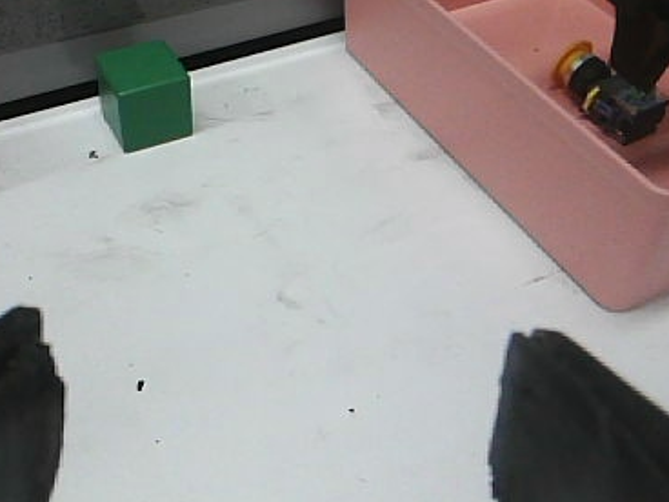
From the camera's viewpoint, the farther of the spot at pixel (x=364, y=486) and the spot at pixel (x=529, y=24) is the spot at pixel (x=529, y=24).
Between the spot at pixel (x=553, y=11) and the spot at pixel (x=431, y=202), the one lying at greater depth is the spot at pixel (x=553, y=11).
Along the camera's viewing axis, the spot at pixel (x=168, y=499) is 0.416 m out.
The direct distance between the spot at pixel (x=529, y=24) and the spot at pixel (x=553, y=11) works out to 0.031 m.
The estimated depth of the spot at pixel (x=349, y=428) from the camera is 0.448 m.
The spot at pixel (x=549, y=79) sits 0.653 m from the camera.
